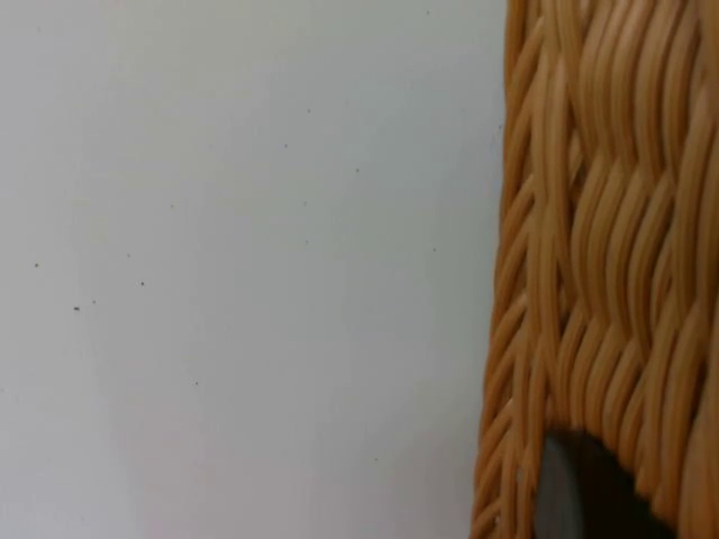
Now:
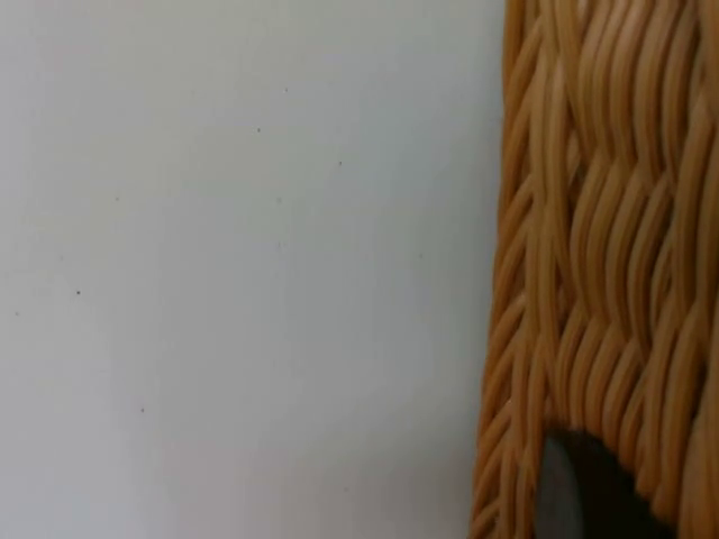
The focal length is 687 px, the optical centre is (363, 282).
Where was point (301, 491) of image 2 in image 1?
[340, 464]
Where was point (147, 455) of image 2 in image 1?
[205, 428]
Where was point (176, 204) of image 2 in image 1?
[224, 214]
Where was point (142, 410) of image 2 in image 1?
[200, 389]
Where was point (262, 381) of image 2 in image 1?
[301, 365]
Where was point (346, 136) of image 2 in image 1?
[367, 150]
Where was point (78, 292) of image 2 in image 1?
[145, 289]
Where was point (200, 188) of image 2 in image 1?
[243, 199]
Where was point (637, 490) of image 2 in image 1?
on the gripper
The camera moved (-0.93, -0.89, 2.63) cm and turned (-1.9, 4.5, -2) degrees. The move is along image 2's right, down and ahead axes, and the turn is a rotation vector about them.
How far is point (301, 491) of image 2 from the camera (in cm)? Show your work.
Same point in image 1: (340, 464)
Lens distortion: small
Corrected for the turn = (340, 464) rotated by (1.9, -4.5, 2) degrees = (280, 439)
Parallax in y = 439 - 491 = -52 px
Pixels from centre = 439 - 282 = 157 px
Depth = (focal length × move down - pixels from centre × move ahead) / parallax = (687 × (-0.89) - 157 × 2.63) / (-52) = (-611.43 - 412.91) / (-52) = -1024.34 / (-52) = 19.7 cm
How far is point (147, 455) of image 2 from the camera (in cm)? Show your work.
Same point in image 1: (205, 428)
Lens distortion: small
Corrected for the turn = (205, 428) rotated by (1.9, -4.5, 2) degrees = (144, 401)
Parallax in y = 401 - 455 = -54 px
Pixels from centre = 401 - 282 = 119 px
Depth = (focal length × move down - pixels from centre × move ahead) / parallax = (687 × (-0.89) - 119 × 2.63) / (-54) = (-611.43 - 312.97) / (-54) = -924.4 / (-54) = 17.1 cm
